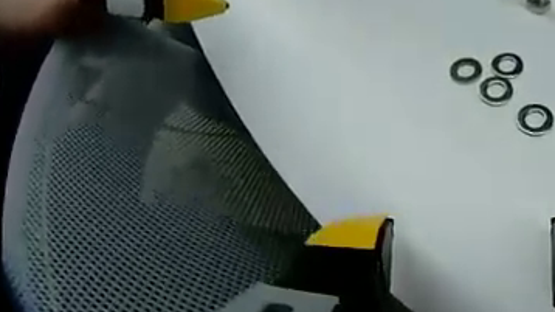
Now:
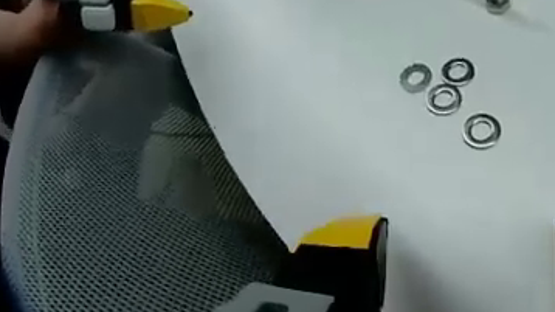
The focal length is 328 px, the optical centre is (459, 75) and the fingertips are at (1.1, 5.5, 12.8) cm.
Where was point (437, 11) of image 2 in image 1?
[480, 10]
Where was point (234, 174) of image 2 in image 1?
[262, 167]
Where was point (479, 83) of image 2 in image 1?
[528, 76]
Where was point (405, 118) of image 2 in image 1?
[453, 110]
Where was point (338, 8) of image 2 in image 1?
[376, 6]
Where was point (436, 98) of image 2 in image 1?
[488, 89]
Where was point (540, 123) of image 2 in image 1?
out of view
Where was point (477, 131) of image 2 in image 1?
[530, 120]
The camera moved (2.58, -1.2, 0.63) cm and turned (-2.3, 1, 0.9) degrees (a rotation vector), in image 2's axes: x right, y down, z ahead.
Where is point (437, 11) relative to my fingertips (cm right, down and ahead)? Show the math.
In image 1: (480, 10)
Lens distortion: small
Corrected for the turn = (480, 10) rotated by (2.3, -1, -0.9) degrees = (473, -4)
Shift in x = 473 - 437 = 36 px
Pixels from centre = 473 - 459 = 14 px
Depth = (focal length * move right - pixels from centre * move ahead) / shift = (328 * 2.58 - 14 * 0.63) / 36 = (846.24 - 8.82) / 36 = 837.42 / 36 = 23.3 cm
Right of the camera = (x - centre x) * depth / focal length = (437 - 459) * 23.3 / 328 = -1.6 cm
Down from the camera = (y - centre y) * depth / focal length = (11 - 75) * 23.3 / 328 = -4.5 cm
From the fingertips = (right, down, depth) - fingertips = (-1.6, -4.5, 23.3) - (1.1, 5.5, 12.8) = (-2.7, -10.0, 10.5) cm
Is that point where the fingertips would close? no
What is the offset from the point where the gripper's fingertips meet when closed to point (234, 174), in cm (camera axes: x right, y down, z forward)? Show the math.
In image 1: (262, 167)
Lens distortion: too large to triangulate
Depth ≈ 17.5 cm
Right of the camera ≈ -15.1 cm
Down from the camera ≈ 6.7 cm
From the fingertips = (right, down, depth) - fingertips = (-15.1, 6.7, 17.5) - (1.1, 5.5, 12.8) = (-16.2, 1.2, 4.7) cm
Is that point where the fingertips would close? no
